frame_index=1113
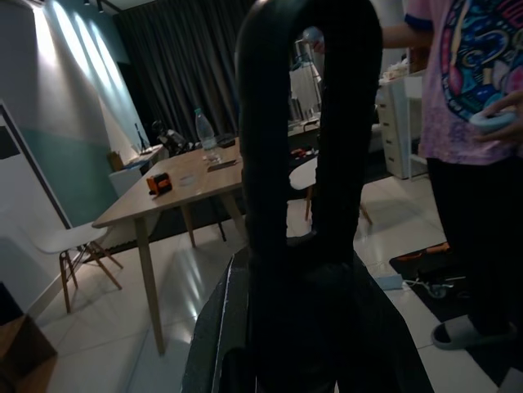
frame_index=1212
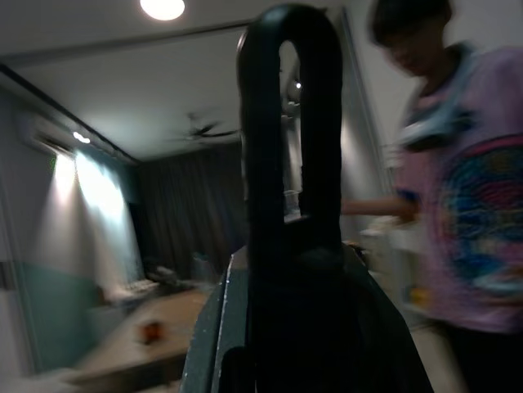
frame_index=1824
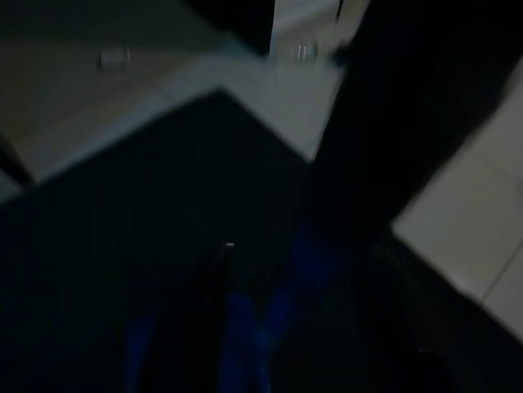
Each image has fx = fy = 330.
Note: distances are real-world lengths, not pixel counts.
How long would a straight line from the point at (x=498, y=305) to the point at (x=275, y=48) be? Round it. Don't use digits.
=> Forty inches.
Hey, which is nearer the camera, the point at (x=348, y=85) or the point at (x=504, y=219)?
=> The point at (x=348, y=85).
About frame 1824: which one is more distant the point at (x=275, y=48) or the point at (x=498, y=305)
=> The point at (x=275, y=48).
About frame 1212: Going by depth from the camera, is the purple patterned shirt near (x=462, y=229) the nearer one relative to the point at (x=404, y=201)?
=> Yep.
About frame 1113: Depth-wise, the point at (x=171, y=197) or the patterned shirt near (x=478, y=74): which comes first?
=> The patterned shirt near (x=478, y=74).
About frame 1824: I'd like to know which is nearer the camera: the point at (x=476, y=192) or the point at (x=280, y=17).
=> The point at (x=476, y=192).
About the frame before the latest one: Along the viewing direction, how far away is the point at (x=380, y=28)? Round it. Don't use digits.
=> Thirty-three inches.
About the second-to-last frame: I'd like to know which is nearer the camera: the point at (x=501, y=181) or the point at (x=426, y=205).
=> The point at (x=501, y=181).
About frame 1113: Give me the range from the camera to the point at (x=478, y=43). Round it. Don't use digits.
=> Twenty-eight inches.
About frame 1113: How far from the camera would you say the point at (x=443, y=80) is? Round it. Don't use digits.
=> Thirty-one inches.
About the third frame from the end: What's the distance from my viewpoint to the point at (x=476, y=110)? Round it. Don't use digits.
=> Twenty-nine inches.
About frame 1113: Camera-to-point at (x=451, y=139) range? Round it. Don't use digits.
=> Thirty-one inches.
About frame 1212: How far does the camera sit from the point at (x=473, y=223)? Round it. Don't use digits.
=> Thirty-two inches.
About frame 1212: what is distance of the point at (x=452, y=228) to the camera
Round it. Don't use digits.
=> Thirty-three inches.
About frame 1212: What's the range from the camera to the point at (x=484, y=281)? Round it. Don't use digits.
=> Thirty-one inches.
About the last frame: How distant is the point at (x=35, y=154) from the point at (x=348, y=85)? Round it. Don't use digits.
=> Forty-one inches.
